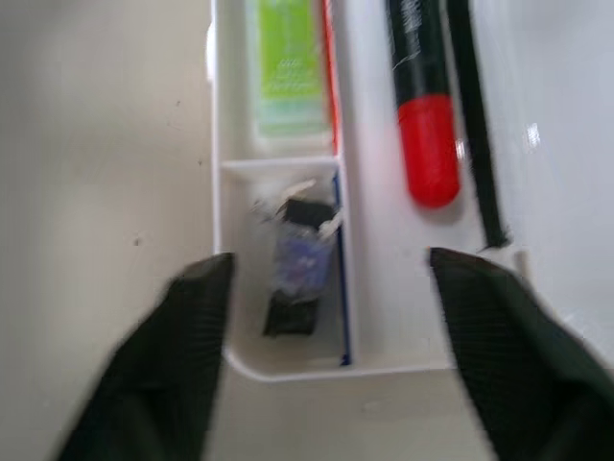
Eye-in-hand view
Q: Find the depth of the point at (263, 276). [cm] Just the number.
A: 12.1
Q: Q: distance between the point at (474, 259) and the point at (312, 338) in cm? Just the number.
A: 5.4
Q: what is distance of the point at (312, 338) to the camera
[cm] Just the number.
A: 11.8
